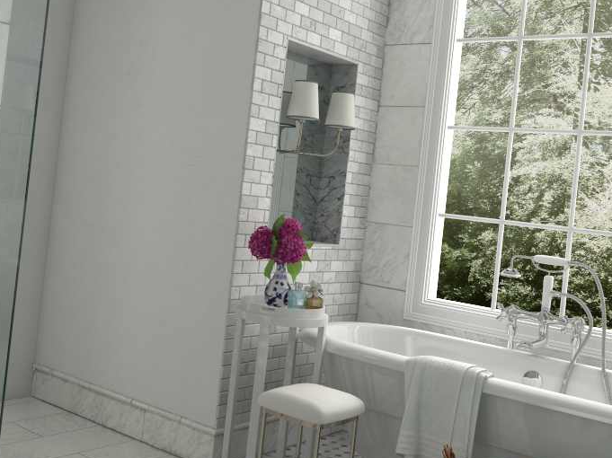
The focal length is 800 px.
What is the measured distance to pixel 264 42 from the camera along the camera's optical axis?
4.03 metres

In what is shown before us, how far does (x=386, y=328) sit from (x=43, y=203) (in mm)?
2237

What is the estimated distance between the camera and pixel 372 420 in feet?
12.5

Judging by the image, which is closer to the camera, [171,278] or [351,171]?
[171,278]

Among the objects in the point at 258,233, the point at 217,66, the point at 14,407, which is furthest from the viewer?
the point at 14,407

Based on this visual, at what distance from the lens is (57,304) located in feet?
16.0

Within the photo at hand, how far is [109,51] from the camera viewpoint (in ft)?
15.4

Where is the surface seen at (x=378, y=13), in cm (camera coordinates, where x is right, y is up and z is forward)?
(45, 133, 487)

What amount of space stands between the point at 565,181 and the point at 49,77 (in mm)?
6514

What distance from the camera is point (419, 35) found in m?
4.82

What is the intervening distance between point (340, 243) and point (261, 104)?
44.1 inches

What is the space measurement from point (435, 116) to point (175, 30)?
5.27 feet

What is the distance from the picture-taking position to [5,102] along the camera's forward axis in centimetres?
298

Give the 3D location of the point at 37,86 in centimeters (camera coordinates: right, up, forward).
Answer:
(-106, 56, 308)

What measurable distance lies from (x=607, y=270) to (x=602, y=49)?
253 centimetres

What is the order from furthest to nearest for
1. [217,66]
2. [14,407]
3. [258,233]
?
[14,407]
[217,66]
[258,233]

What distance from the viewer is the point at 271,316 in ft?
12.0

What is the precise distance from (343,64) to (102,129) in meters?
1.51

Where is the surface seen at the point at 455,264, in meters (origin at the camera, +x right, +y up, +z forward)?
(1.88, -0.44, 10.20)

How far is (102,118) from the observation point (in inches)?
185

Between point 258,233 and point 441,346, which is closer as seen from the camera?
point 258,233

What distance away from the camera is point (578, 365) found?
13.0 feet
